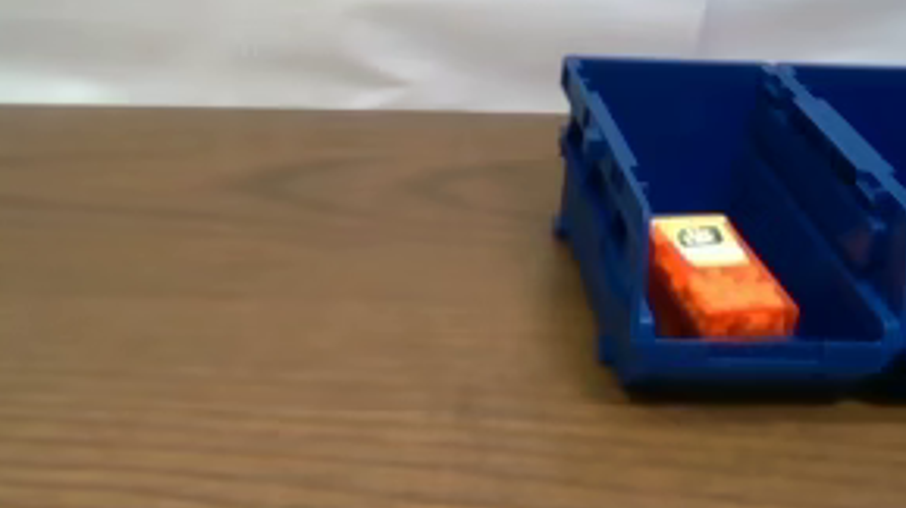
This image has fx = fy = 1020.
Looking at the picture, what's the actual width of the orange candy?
around 4.4 centimeters
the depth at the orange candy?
around 37.1 centimeters
